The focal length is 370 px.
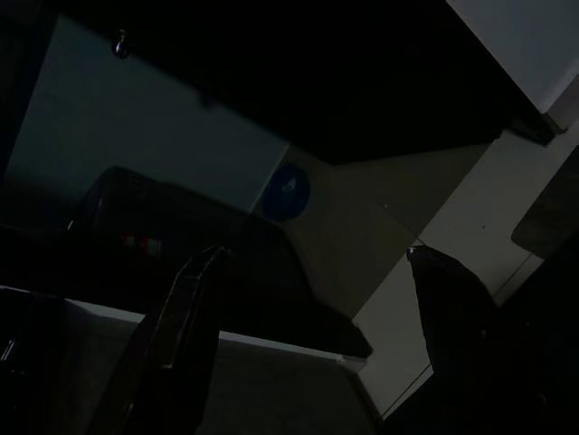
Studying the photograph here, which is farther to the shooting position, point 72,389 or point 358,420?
point 358,420

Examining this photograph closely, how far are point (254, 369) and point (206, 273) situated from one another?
2.471ft

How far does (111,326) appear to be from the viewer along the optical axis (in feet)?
2.232

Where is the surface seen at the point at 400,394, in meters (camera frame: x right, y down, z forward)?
(0.265, 0.430, 0.887)

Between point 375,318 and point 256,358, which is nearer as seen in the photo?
point 256,358

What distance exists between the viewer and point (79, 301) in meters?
0.664

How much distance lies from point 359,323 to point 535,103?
2.295ft

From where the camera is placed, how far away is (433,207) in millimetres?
1041

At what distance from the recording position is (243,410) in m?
0.673

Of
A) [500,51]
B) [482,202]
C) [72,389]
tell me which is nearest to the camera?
[72,389]

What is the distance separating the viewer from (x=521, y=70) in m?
0.726

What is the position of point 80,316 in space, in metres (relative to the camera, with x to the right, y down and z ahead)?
(-0.377, 0.181, 0.663)

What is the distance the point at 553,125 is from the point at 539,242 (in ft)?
0.863

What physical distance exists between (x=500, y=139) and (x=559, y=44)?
0.267 m

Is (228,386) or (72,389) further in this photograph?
(228,386)

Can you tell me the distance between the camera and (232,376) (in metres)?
0.727

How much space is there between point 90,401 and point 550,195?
37.81 inches

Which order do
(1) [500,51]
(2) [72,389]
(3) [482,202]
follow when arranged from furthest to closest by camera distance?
(3) [482,202] > (1) [500,51] > (2) [72,389]

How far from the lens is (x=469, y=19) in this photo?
0.636 meters

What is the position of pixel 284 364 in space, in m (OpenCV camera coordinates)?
(-0.013, 0.333, 0.829)

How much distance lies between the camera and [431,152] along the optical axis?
1.127 metres

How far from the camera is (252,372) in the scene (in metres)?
0.763

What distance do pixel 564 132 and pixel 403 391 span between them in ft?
2.309
